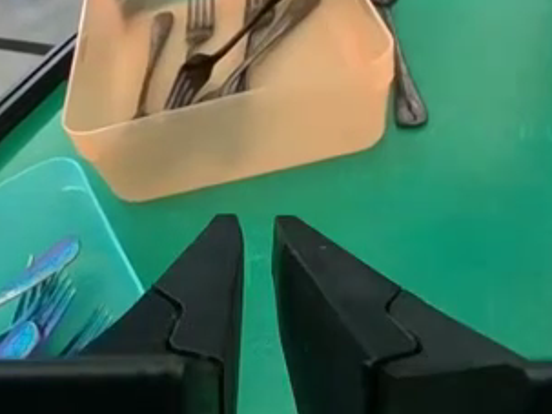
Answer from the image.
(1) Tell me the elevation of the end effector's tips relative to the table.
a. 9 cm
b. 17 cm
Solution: b. 17 cm
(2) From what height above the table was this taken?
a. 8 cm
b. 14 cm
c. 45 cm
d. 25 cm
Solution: d. 25 cm
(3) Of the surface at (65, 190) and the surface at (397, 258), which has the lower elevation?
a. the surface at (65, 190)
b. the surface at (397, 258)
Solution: b. the surface at (397, 258)
